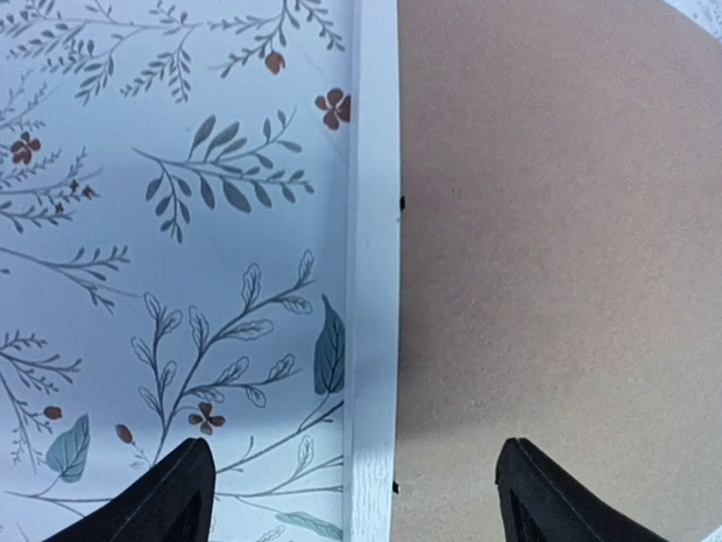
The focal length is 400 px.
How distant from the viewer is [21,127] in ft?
0.367

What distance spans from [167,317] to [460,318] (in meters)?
0.105

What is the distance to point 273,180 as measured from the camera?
13.6 cm

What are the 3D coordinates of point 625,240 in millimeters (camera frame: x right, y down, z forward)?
(126, -14, 159)

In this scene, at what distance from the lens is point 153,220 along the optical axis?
0.126 meters

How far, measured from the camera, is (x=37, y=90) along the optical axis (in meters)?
0.114

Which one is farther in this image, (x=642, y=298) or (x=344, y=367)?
(x=642, y=298)

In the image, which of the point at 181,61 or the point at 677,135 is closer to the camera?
the point at 181,61

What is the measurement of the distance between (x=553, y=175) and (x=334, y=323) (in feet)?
0.358

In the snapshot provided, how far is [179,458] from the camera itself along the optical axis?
8.0cm

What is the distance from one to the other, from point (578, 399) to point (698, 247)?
0.408 ft

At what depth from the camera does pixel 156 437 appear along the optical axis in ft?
0.400

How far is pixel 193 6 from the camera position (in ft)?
0.428

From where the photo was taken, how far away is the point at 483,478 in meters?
0.144

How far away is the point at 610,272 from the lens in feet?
0.513

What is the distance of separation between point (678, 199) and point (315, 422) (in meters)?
0.218

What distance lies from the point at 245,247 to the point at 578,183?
0.140 meters

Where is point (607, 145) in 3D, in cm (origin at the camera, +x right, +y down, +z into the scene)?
(11.8, -6.0, 15.9)

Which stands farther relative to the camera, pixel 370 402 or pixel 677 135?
pixel 677 135

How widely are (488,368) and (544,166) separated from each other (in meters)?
0.086

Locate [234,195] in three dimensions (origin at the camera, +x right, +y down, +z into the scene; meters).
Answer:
(-0.044, -0.026, 0.133)
